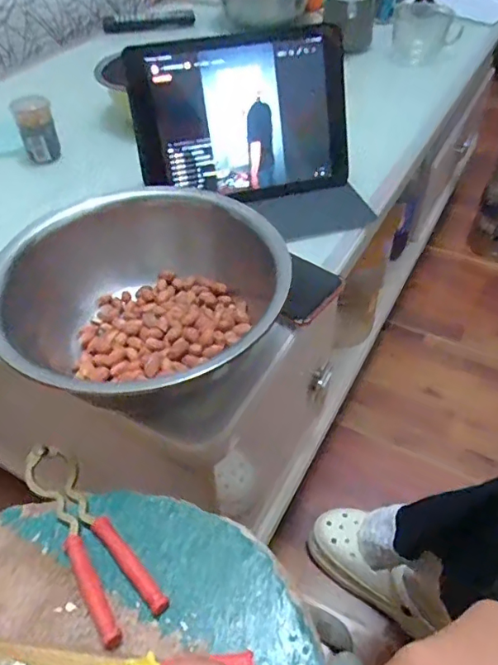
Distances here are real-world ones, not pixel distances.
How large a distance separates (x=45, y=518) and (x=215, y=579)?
13.0 centimetres

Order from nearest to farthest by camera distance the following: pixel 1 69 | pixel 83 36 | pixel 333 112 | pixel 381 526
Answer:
pixel 381 526 → pixel 333 112 → pixel 1 69 → pixel 83 36

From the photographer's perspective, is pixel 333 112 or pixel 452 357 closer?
pixel 333 112

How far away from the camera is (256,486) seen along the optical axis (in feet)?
2.62

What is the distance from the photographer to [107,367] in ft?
1.37

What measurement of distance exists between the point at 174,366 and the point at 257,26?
944 millimetres

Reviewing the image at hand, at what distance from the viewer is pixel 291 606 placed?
1.020ft

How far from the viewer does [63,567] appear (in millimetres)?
330

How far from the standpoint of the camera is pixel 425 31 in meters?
0.88

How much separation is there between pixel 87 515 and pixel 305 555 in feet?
1.65

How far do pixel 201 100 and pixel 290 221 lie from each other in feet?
0.56

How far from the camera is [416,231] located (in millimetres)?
1073

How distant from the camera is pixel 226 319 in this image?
439mm

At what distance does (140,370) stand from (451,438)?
725 mm

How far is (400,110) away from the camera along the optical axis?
1.04 meters

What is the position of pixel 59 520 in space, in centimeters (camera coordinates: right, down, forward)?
(-13.3, 13.2, 35.3)

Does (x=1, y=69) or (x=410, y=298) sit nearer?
(x=410, y=298)

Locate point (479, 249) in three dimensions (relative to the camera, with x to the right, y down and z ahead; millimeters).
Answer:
(560, -201, 1241)

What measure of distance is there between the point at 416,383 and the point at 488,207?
0.54 metres

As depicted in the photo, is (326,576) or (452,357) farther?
(452,357)

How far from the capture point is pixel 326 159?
0.61 meters

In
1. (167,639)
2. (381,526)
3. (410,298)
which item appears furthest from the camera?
(410,298)

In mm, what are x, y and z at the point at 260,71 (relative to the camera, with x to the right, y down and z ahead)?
(13, -284, 563)
